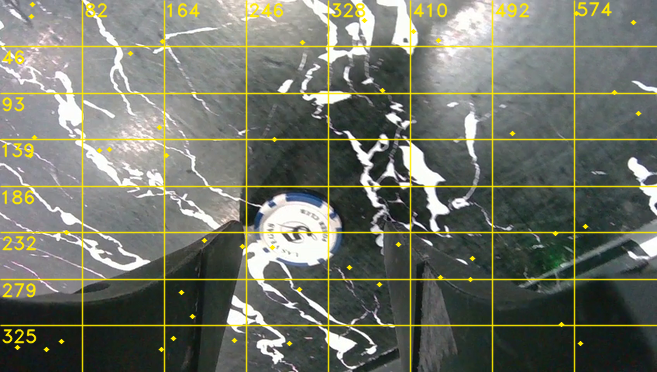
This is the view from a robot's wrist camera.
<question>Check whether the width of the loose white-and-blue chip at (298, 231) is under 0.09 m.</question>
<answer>yep</answer>
